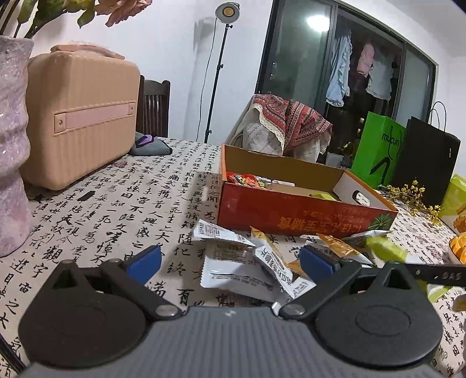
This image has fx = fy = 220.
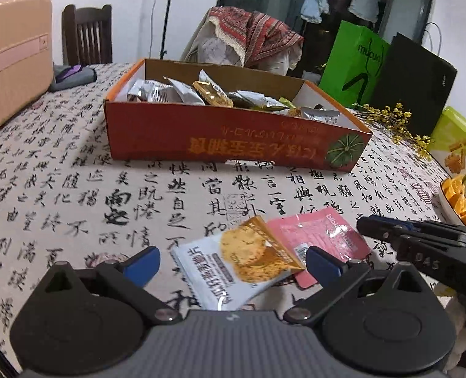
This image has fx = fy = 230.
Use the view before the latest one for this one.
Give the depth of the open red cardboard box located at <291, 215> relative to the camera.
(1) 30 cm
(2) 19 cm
1

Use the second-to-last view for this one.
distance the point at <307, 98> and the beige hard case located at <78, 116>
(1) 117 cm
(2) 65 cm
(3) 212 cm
3

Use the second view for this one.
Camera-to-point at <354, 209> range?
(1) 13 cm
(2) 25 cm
2

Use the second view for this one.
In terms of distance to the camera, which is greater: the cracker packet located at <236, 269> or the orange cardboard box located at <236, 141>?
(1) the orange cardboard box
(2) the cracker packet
1

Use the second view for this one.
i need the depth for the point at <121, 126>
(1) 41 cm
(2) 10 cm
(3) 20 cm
3

